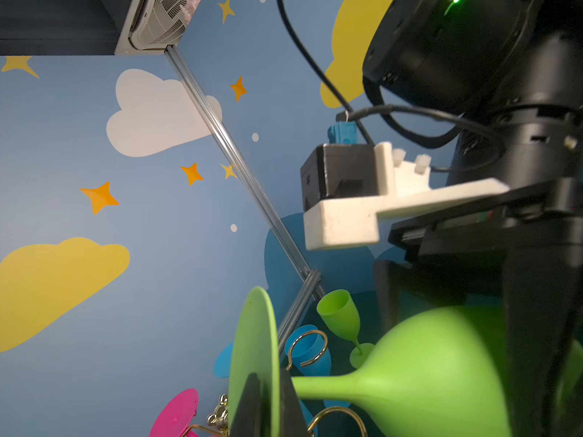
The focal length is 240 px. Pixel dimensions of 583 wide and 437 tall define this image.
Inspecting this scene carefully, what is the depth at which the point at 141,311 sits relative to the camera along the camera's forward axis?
0.486 meters

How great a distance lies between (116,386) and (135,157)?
1.556 feet

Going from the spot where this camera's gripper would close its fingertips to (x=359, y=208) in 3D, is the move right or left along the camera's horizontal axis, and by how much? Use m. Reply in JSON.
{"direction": "right", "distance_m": 0.041}

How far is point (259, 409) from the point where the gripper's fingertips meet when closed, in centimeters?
1.5

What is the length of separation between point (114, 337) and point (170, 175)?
38.9cm

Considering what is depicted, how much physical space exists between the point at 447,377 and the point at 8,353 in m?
0.568

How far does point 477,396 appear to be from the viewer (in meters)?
0.103

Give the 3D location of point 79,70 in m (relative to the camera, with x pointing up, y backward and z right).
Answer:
(0.317, -0.548, -0.490)

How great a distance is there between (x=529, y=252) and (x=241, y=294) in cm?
67.8

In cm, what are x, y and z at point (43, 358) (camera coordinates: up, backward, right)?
(-21.6, -34.9, -41.6)

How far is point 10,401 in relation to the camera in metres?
0.306

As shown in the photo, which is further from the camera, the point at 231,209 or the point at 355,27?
the point at 231,209

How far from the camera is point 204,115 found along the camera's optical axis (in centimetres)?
80.9

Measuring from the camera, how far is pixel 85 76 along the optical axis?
0.555 metres

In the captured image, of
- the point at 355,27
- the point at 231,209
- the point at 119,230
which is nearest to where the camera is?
the point at 119,230

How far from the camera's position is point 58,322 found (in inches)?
14.90

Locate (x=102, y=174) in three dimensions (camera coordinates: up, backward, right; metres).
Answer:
(0.090, -0.513, -0.421)

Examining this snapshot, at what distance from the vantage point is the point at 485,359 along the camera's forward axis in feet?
0.362

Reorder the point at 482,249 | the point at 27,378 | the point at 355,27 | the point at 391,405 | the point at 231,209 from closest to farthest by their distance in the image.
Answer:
the point at 391,405
the point at 482,249
the point at 27,378
the point at 355,27
the point at 231,209

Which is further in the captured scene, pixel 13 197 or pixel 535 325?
pixel 13 197

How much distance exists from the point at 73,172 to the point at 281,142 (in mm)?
529

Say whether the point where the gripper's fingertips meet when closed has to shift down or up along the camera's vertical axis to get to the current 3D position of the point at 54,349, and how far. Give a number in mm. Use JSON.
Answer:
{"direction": "down", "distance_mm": 149}

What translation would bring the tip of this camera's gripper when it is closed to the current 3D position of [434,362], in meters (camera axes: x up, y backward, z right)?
(0.001, -0.021, 0.073)

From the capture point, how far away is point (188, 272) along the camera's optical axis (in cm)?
59.9

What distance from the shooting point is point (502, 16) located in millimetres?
149

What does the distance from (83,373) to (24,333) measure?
114 mm
